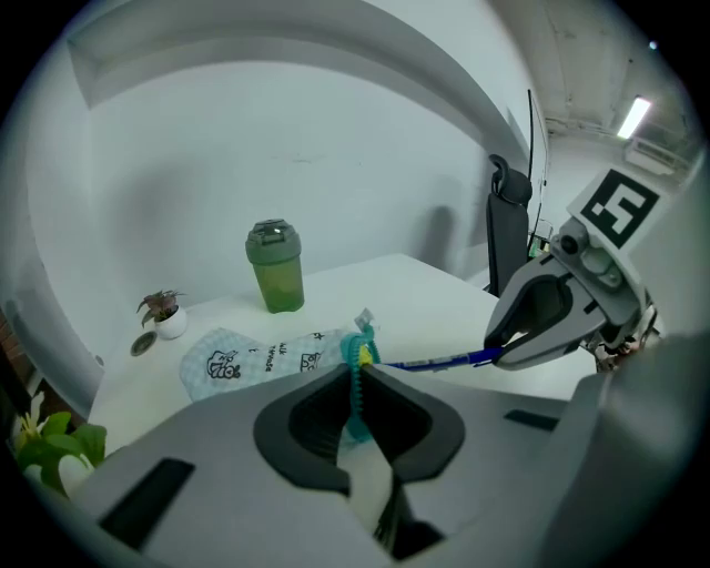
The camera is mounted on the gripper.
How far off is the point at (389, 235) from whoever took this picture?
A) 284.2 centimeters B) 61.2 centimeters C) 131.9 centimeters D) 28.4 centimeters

B

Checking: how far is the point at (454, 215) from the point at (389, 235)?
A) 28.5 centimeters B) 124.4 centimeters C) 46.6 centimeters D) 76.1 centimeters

C

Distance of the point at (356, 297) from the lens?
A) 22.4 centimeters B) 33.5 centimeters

B

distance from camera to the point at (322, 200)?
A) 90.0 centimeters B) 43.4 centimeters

B

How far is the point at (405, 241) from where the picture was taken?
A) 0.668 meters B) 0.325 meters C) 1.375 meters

A

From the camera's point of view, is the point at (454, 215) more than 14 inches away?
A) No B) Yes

B

